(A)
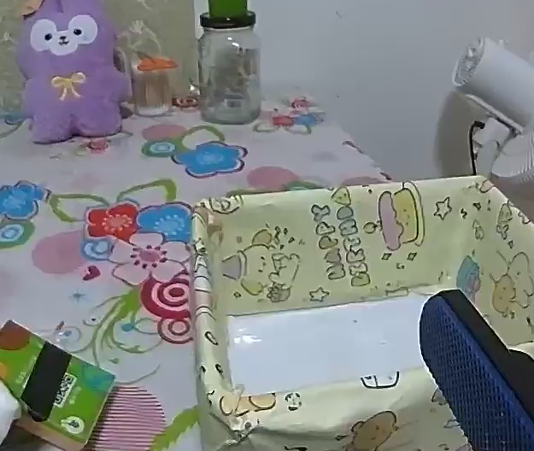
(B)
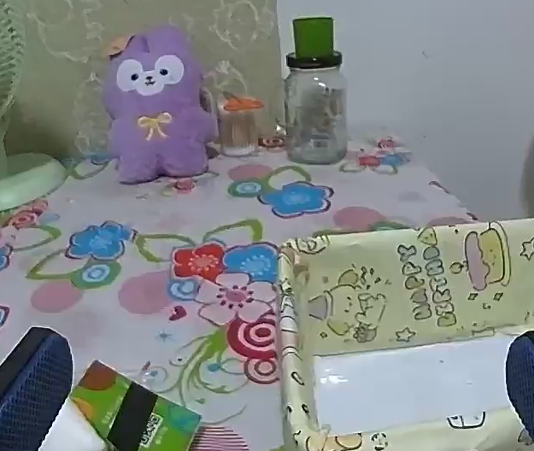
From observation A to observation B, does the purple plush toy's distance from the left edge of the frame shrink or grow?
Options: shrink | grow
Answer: grow
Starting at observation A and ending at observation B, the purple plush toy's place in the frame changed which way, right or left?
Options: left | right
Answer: right
